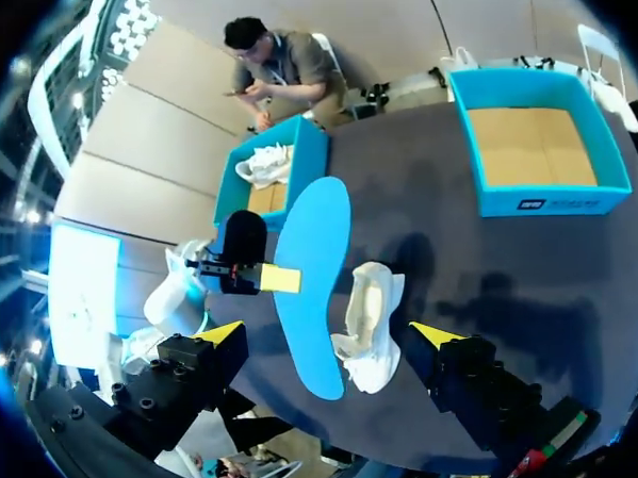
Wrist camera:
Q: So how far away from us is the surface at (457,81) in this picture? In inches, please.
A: Approximately 13.2 in.
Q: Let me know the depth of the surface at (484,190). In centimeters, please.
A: It's about 27.1 cm away.
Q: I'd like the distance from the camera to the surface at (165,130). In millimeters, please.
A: 1683 mm or so.
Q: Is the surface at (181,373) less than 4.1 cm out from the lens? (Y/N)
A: N
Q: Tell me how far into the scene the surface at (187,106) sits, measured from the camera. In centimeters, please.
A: It's roughly 181.1 cm from the lens.
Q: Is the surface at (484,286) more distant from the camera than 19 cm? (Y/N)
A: Y
